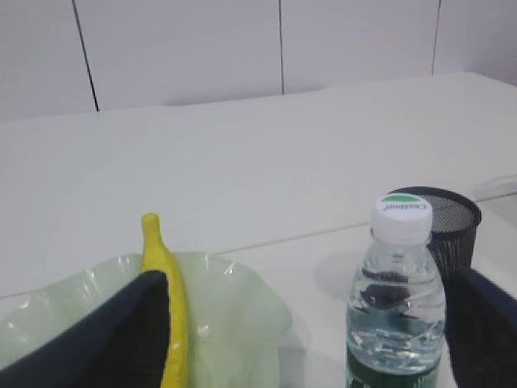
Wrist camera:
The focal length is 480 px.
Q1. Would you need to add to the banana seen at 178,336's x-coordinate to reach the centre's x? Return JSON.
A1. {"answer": "yes"}

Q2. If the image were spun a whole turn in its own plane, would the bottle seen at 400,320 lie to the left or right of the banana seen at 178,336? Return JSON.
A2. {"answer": "right"}

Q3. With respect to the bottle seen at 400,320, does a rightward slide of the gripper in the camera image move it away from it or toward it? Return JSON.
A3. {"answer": "toward it"}

